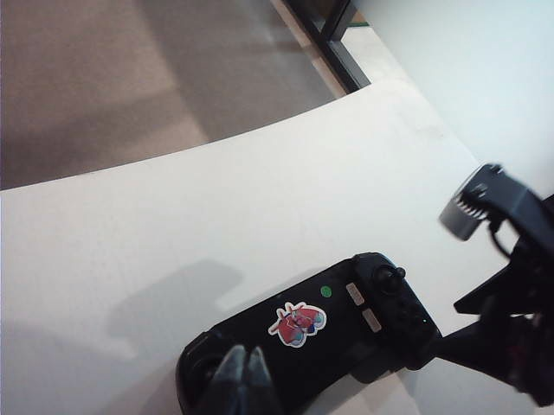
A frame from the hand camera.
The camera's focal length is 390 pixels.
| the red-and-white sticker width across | 35 mm |
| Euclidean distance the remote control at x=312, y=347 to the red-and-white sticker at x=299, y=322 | 21 mm |
